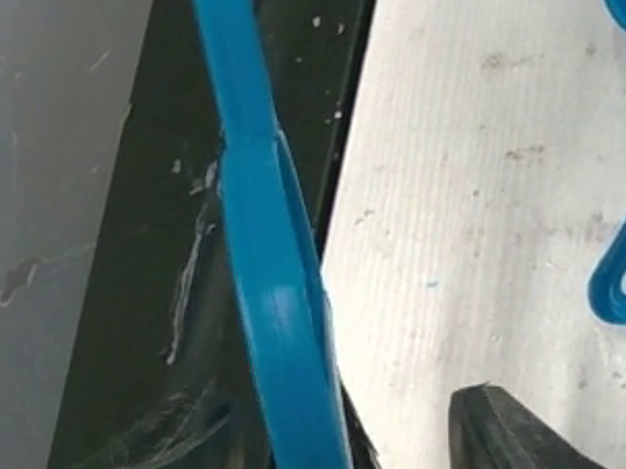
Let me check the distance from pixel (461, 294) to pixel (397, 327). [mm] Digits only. 27
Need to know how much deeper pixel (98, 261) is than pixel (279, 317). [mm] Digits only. 323
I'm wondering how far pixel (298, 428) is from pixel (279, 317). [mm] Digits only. 14
